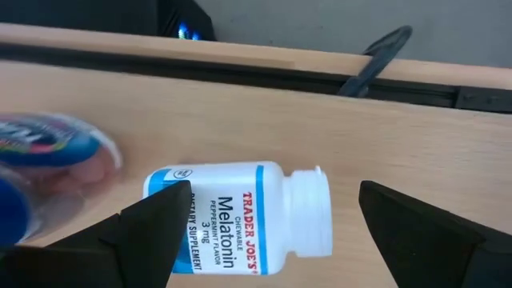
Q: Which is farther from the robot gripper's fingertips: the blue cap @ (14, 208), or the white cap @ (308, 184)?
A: the blue cap
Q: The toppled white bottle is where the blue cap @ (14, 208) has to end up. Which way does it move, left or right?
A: right
